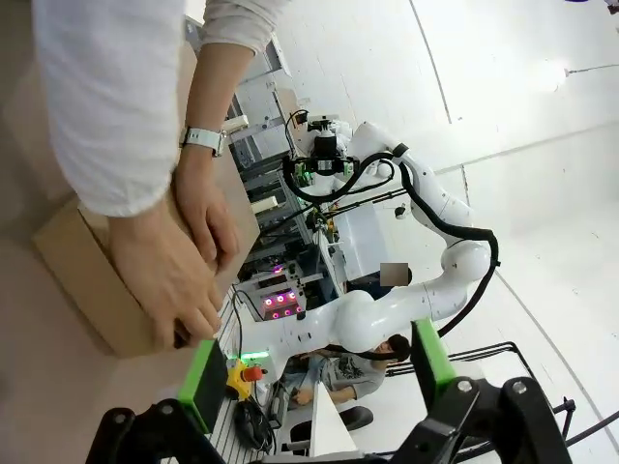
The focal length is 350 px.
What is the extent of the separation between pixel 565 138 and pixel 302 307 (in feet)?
13.051

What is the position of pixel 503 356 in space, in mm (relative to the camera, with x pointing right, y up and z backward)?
(1731, -1068, -2702)

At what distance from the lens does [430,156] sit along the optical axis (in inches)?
156.79

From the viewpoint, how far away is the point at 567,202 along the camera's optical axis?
397.4 cm

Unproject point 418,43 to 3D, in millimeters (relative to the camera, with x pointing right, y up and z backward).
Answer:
(1237, 2228, -3485)

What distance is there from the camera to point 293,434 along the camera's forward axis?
1.538 meters

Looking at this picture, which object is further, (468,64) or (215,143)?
(468,64)

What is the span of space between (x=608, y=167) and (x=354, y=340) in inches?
204.86

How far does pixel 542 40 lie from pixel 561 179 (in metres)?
1.871

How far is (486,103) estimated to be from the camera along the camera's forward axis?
3640 millimetres

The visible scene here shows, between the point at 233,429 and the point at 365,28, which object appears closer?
the point at 233,429

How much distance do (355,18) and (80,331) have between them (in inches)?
162.19

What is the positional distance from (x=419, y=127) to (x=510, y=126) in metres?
1.192

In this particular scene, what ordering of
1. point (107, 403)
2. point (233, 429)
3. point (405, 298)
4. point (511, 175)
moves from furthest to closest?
point (511, 175) > point (405, 298) > point (233, 429) > point (107, 403)

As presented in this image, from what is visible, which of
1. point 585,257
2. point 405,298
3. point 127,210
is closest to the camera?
point 127,210

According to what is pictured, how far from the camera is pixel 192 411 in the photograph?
0.105 metres

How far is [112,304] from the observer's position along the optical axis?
0.306m

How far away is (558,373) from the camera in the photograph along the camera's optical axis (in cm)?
223.0

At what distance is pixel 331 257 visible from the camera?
8.749 ft

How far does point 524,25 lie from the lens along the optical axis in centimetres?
313.9

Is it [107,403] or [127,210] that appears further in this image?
[107,403]

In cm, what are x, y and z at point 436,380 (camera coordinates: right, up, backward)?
(4.1, -4.6, -10.2)

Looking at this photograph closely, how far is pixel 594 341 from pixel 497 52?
3323mm
